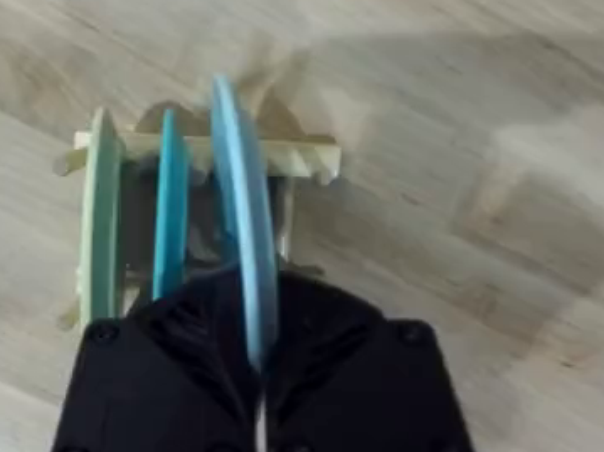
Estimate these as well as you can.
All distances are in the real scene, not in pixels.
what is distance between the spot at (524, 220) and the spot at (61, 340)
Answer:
24.8 centimeters.
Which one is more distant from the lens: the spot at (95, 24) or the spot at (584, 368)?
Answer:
The spot at (584, 368).
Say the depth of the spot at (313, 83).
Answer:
29.9 centimeters.
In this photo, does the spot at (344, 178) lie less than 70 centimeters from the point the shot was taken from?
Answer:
Yep.
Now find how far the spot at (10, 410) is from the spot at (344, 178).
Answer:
22.3 centimeters.
